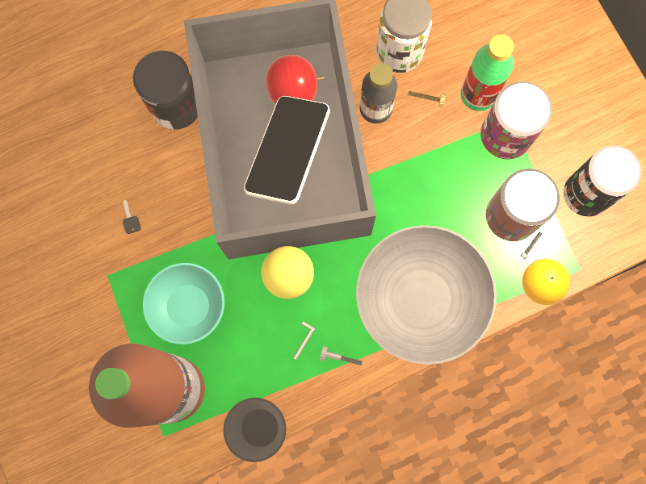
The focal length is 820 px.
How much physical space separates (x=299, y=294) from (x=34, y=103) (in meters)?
0.478

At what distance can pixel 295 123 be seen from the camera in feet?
3.531

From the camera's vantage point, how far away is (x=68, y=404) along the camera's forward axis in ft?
3.576

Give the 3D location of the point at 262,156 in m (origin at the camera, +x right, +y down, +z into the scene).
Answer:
(-0.078, -0.112, 1.062)

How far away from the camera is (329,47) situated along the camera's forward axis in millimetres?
1182

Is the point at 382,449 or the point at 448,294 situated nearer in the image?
the point at 448,294

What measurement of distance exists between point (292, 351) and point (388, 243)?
19.4cm

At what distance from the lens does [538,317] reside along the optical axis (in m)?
1.789

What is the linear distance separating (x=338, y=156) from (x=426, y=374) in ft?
2.518

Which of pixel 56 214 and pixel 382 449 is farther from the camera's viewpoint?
pixel 382 449

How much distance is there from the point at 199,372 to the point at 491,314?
1.282ft

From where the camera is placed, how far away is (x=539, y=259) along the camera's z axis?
3.679 feet

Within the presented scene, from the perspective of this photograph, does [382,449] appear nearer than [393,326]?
No

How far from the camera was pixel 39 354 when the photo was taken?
110.3 cm

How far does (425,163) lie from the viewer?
115.0 centimetres

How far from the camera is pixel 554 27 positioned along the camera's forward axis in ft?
3.903

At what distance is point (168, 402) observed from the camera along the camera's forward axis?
864mm

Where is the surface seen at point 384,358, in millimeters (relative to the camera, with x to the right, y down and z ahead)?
(83, 157, 1098)

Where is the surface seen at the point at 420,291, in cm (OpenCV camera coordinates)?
(13.2, 6.7, 111.0)

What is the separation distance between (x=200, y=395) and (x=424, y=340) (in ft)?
0.996

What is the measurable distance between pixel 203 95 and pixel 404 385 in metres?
0.912
